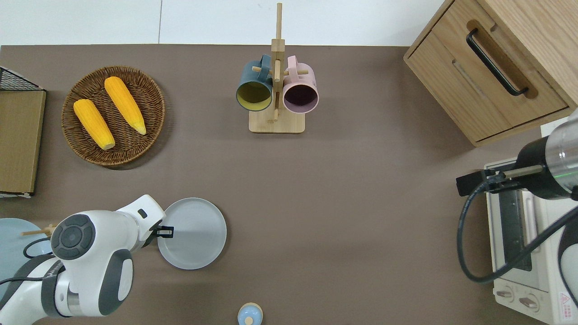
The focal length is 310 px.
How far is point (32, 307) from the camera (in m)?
0.495
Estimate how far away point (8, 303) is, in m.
0.478
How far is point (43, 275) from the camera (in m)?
0.506
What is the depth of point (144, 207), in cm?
63.8
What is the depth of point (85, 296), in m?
0.493
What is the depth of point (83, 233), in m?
0.484
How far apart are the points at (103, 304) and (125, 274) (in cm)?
5.3
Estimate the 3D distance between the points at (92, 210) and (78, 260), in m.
0.085
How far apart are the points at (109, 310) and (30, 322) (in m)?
0.120
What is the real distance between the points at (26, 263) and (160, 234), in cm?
24.7
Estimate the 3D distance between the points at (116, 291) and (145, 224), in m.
0.143
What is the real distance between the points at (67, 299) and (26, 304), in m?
0.062
